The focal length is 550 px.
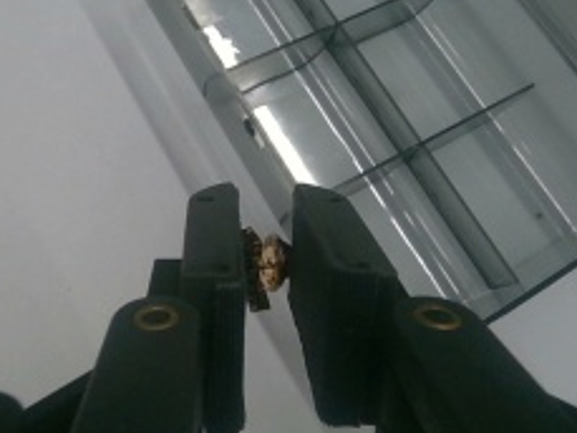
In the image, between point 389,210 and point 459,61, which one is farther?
point 459,61

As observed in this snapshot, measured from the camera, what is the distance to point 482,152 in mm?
249

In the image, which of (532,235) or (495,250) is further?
(532,235)

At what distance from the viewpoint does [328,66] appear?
0.792 ft

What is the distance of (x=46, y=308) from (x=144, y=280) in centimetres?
3.6

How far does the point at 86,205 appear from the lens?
200mm

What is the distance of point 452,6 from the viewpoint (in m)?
0.252

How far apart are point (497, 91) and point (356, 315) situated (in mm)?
205

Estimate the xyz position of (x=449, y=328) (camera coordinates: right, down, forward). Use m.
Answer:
(0.019, 0.014, 0.072)

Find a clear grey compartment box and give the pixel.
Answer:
(376, 91)

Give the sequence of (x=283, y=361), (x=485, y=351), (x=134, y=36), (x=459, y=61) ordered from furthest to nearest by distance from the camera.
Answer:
(x=459, y=61) → (x=134, y=36) → (x=283, y=361) → (x=485, y=351)

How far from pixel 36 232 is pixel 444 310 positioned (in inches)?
6.41

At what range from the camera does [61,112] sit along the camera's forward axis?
208 millimetres

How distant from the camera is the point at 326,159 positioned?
0.230 metres

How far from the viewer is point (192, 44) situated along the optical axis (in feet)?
0.646

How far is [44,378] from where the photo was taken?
179 millimetres

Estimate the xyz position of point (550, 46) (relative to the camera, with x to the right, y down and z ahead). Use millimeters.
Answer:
(99, -65, 222)
